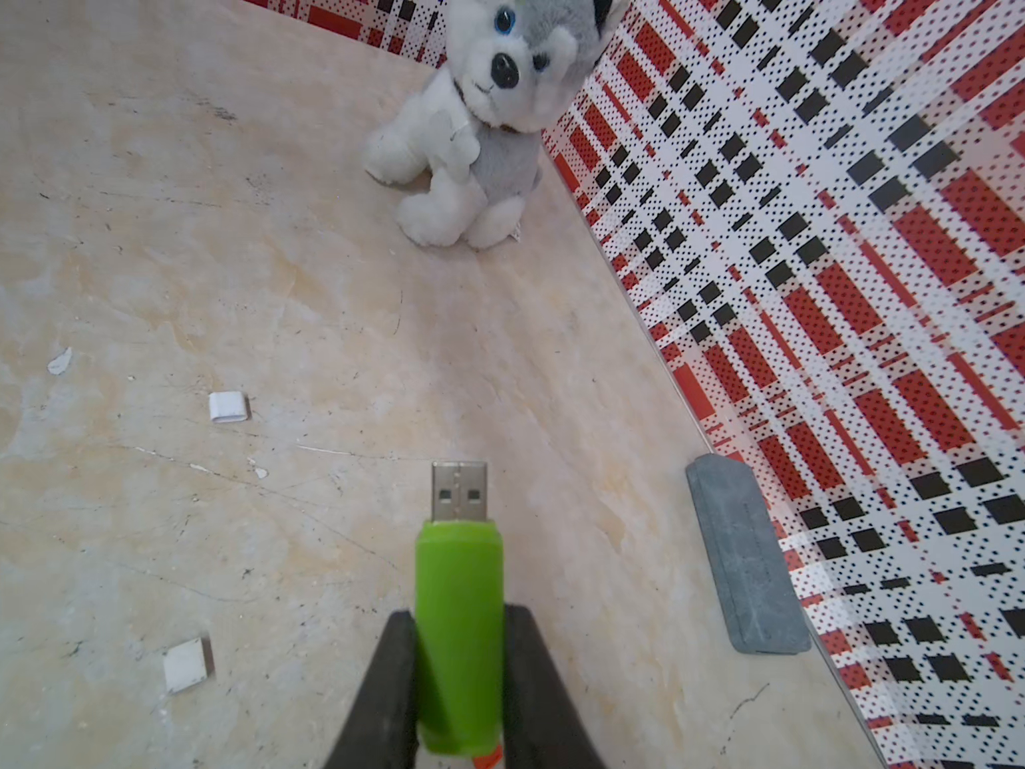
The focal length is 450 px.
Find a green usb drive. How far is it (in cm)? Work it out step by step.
Position in the image: (458, 581)
Edges: (415, 609), (503, 609)
Size in the image = 503 − 415 = 88 px
Physical size ≈ 1.7 cm
Distance = focal length × physical size ÷ size in the image = 450 × 1.7 ÷ 88 = 8.7 cm
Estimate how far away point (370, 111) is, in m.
0.501
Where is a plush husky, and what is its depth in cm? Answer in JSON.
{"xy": [476, 125], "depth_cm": 36.4}
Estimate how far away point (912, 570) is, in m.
0.415
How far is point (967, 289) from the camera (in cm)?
36.8
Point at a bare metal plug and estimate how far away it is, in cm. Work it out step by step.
Position in the image: (458, 493)
Edges: (433, 491), (487, 491)
Size in the image = 487 − 433 = 54 px
Physical size ≈ 1.2 cm
Distance = focal length × physical size ÷ size in the image = 450 × 1.2 ÷ 54 = 10.0 cm
